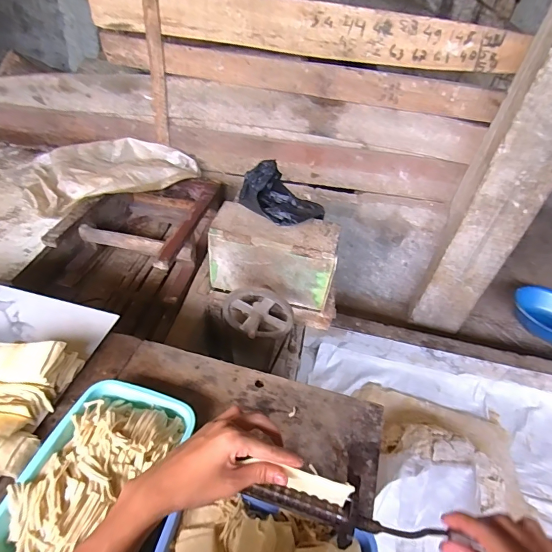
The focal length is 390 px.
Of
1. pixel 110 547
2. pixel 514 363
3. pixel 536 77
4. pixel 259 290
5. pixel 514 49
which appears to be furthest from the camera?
pixel 514 363

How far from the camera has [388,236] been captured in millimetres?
1850

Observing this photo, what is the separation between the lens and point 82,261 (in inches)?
58.12

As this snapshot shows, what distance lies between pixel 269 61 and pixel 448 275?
1172 millimetres

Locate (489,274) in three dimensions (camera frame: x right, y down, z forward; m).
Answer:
(0.918, -0.008, 1.680)

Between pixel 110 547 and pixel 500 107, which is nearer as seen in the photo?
pixel 110 547

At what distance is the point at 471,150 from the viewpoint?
1603 mm

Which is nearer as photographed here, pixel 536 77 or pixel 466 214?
pixel 536 77

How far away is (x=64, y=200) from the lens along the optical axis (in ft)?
4.818

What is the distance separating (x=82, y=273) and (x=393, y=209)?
4.378ft

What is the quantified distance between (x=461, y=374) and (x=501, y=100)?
3.705 feet

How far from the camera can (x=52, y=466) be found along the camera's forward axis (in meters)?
0.621

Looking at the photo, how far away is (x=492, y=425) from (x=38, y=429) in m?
1.647

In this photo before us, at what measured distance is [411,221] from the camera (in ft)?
5.888

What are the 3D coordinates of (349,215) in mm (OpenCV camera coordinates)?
(332, -275, 1778)

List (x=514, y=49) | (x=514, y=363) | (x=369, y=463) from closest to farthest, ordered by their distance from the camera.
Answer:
(x=369, y=463), (x=514, y=49), (x=514, y=363)

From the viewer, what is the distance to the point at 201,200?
1.493 metres

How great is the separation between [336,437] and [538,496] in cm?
126.8

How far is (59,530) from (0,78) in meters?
1.926

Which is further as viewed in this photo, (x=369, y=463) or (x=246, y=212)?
(x=246, y=212)

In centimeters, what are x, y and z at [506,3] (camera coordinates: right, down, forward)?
(125.3, -148.1, 212.7)

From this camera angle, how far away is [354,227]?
6.021 ft

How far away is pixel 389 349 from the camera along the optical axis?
1.743m
